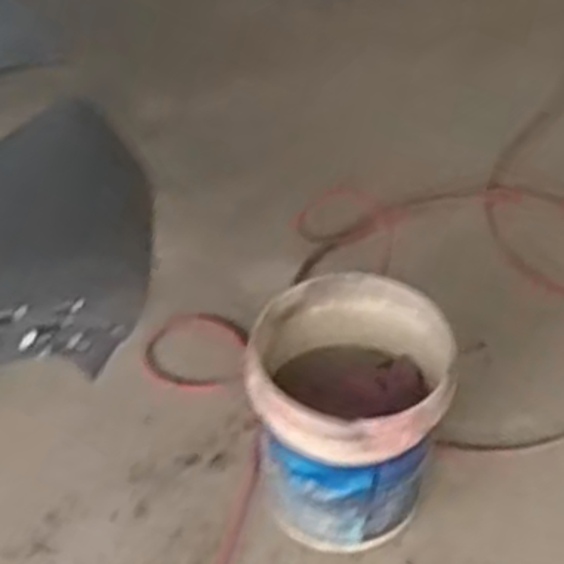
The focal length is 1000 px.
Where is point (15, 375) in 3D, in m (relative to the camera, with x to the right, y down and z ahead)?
(-0.485, 0.170, 1.899)

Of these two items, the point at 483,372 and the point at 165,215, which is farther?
the point at 165,215

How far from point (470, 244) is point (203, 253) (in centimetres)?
66.5

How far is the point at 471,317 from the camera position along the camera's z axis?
201.5 cm

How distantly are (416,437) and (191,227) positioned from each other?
1.130 metres

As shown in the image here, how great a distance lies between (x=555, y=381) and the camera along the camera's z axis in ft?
6.233

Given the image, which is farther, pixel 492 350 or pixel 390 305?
pixel 492 350

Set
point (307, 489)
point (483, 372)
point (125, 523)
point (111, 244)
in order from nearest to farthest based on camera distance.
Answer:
1. point (111, 244)
2. point (307, 489)
3. point (125, 523)
4. point (483, 372)

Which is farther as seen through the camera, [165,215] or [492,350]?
[165,215]

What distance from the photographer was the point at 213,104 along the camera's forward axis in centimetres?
247.9

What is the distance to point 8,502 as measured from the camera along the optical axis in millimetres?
1771

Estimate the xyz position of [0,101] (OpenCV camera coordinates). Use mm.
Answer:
(-326, -211, 1203)

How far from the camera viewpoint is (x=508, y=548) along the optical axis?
1646 mm

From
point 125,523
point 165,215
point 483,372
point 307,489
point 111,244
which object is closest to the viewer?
point 111,244

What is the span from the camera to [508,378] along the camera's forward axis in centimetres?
190.7

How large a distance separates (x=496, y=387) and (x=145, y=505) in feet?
2.229

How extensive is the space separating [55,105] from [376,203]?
998 millimetres

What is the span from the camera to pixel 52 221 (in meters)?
1.258

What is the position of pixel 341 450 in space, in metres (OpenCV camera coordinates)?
(0.083, 0.235, 1.405)

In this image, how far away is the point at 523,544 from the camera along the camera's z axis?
165.2 centimetres

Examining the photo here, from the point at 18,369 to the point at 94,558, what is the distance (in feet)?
1.249

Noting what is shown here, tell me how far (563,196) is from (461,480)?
2.541 ft

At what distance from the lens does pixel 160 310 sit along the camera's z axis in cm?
211.5
